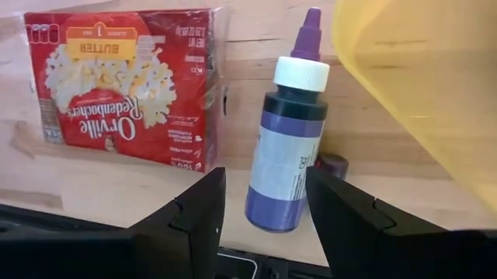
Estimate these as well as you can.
(1) Which way must the dark purple bottle near (285,158) move to reach the red popcorn box near (125,87), left or right?
a) left
b) right
Solution: a) left
(2) If the robot picked up the red popcorn box near (125,87) and carried it over to the dark purple bottle near (285,158), would it move up or down in the image?
a) down
b) up
Solution: a) down
